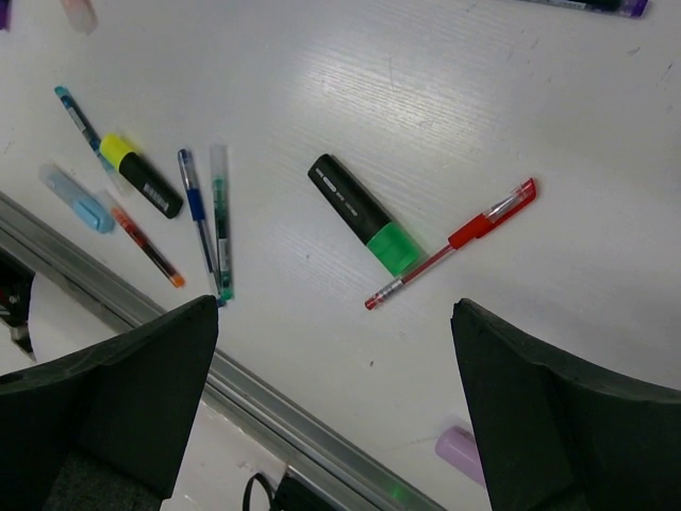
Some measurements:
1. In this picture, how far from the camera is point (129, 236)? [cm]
44.2 centimeters.
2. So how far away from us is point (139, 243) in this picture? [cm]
42.6 centimeters.
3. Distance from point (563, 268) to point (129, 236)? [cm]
41.2 centimeters.
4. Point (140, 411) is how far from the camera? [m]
0.096 meters.
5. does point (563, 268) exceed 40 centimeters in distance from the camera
No.
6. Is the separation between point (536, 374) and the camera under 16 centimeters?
Yes.
